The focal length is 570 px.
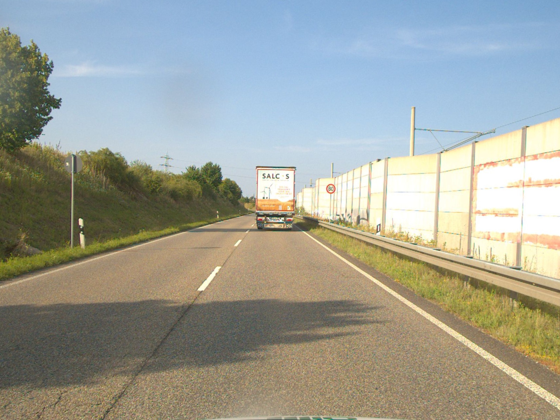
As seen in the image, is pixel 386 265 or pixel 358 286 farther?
pixel 386 265

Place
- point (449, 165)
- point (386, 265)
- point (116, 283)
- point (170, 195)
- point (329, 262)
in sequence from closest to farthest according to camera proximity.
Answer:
point (116, 283) < point (386, 265) < point (329, 262) < point (449, 165) < point (170, 195)

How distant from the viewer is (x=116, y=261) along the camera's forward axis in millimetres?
15474

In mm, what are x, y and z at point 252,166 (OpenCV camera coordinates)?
(-1711, -2629, 35553)

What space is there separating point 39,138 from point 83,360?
27.5 m

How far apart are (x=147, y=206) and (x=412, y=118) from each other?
73.3 ft

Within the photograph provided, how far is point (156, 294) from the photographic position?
32.4 feet

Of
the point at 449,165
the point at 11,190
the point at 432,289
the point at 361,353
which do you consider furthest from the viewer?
the point at 449,165

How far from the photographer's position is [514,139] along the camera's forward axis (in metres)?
21.4

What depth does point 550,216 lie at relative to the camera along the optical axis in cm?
1841

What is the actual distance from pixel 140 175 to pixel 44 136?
26.9 meters

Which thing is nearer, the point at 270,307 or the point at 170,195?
the point at 270,307

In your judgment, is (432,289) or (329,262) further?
(329,262)

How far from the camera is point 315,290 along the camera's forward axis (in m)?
10.6

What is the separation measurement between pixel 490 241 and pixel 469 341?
58.3 feet

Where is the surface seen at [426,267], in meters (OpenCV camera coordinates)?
(3.38, 1.28, 13.07)

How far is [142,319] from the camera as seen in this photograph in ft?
25.1

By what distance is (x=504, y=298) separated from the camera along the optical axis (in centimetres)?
897

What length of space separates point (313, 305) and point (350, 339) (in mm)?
2301

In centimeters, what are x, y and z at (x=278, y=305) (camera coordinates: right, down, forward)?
(-3, 145, 906)

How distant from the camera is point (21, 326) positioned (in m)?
7.05

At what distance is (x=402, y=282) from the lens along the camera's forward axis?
464 inches

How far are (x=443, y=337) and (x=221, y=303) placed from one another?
3723 millimetres
